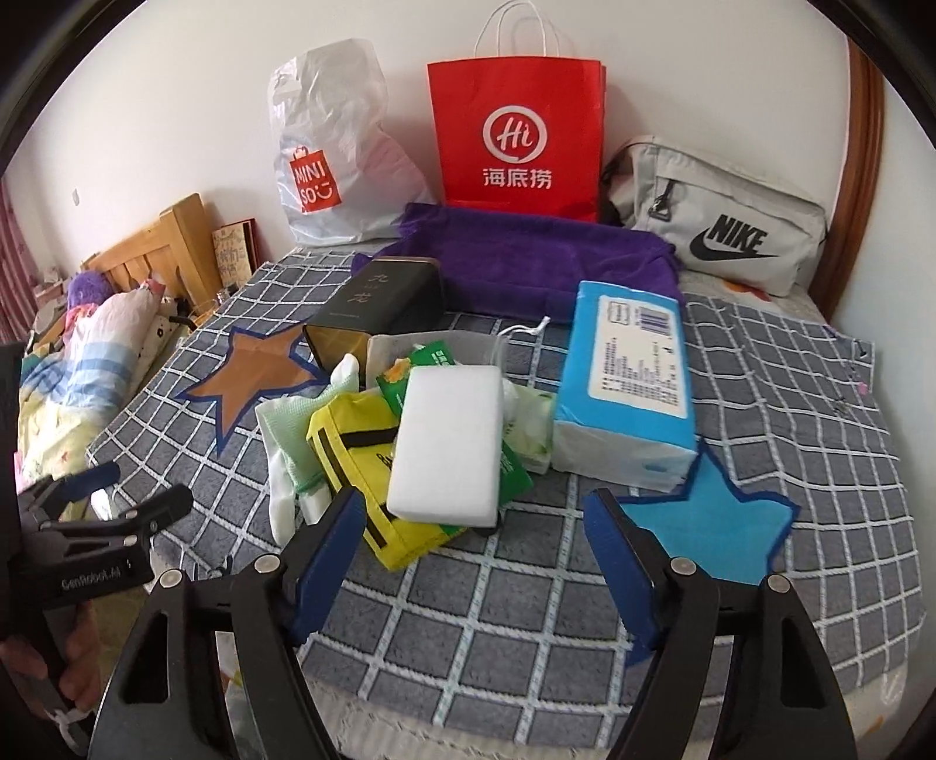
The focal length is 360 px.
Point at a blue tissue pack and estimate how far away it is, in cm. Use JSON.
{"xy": [625, 420], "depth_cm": 19.3}
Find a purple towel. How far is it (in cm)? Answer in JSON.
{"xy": [505, 265], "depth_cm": 42.4}
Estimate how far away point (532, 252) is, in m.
0.442
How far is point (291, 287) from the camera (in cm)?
44.4
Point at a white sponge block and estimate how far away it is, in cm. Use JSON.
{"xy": [446, 460], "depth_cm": 17.0}
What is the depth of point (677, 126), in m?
0.382
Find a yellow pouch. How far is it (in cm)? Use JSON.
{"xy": [352, 434], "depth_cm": 20.6}
